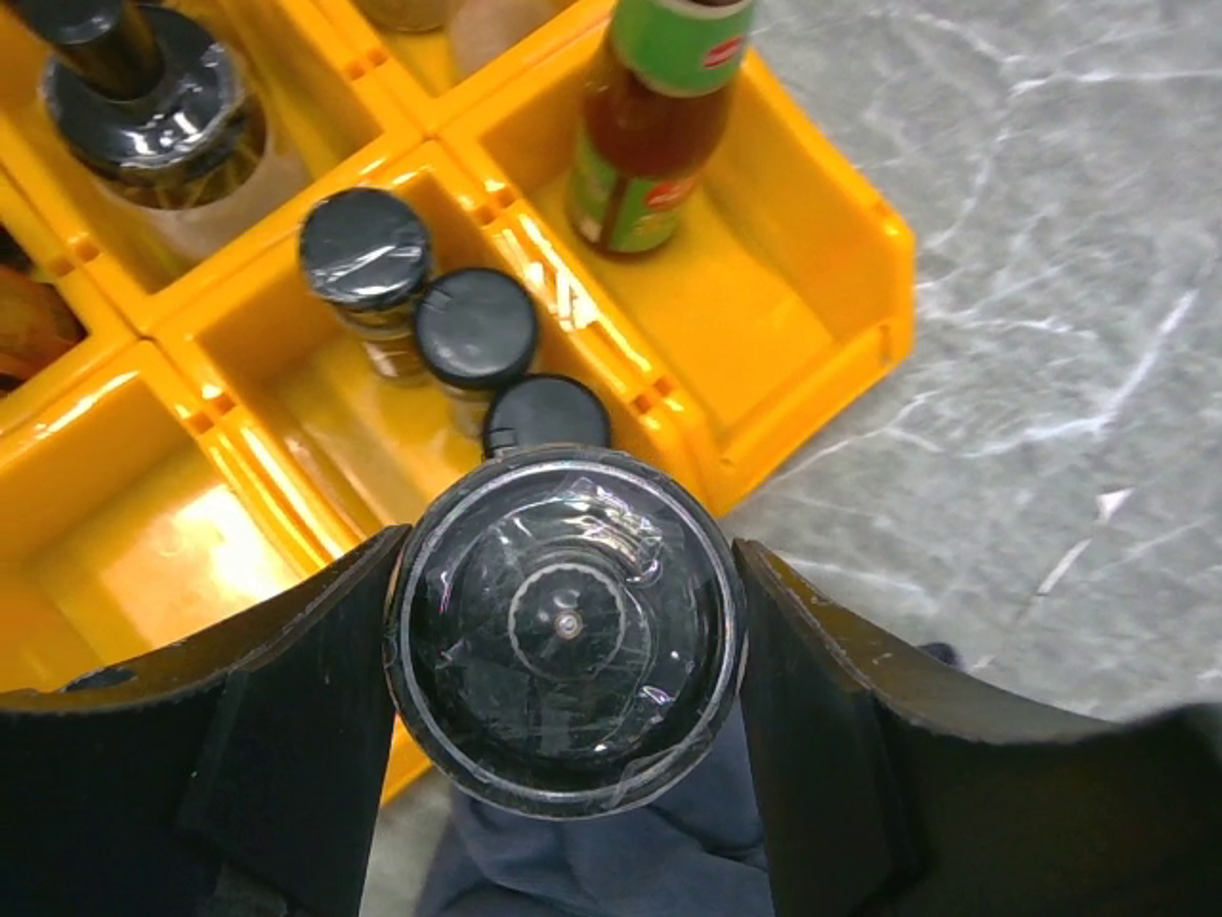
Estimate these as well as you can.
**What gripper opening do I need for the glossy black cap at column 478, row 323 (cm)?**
around 3.8 cm

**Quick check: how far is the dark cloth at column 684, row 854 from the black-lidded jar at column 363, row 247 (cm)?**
around 24.9 cm

